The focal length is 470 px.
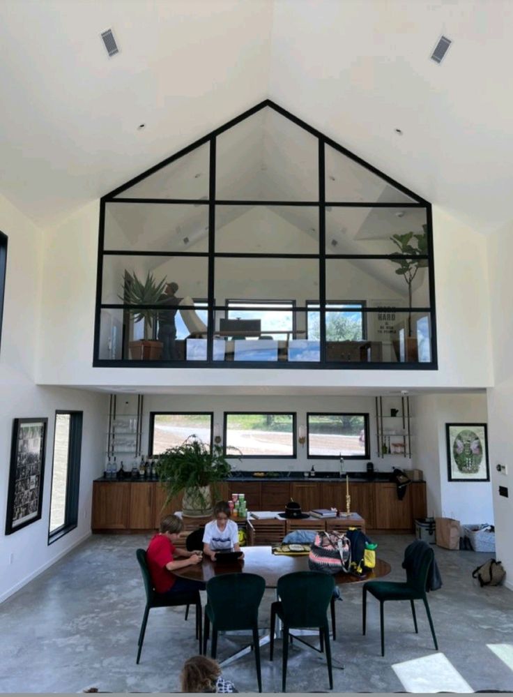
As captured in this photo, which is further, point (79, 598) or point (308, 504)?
point (308, 504)

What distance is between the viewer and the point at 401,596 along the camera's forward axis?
4.33m

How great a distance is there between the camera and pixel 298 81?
20.4 feet

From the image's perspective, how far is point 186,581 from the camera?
4.36 m

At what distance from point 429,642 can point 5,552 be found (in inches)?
181

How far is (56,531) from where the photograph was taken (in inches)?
275

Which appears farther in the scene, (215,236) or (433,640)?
(215,236)

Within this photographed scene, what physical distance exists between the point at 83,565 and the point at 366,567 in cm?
444

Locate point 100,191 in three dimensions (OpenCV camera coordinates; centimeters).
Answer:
(-213, -215, 646)

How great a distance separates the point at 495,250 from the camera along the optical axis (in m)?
6.29

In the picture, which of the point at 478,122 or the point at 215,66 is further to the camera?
the point at 215,66

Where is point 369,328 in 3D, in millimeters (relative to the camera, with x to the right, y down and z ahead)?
(1534, -266, 6430)

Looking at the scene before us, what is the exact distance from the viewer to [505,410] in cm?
602

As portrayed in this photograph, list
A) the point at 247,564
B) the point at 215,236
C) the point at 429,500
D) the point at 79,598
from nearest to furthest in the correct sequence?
the point at 247,564 → the point at 79,598 → the point at 215,236 → the point at 429,500

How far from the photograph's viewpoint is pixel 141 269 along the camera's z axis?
21.5 feet

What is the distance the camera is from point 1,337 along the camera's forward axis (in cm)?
526

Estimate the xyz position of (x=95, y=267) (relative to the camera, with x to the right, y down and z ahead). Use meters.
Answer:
(-2.18, -1.09, 6.38)

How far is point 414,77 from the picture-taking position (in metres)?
4.93

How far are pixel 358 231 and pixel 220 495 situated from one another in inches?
176

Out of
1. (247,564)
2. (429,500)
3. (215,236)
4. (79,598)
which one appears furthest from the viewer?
(429,500)

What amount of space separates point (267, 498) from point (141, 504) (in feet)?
7.41

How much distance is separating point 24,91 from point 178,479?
4554 millimetres

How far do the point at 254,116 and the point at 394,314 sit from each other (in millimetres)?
3668
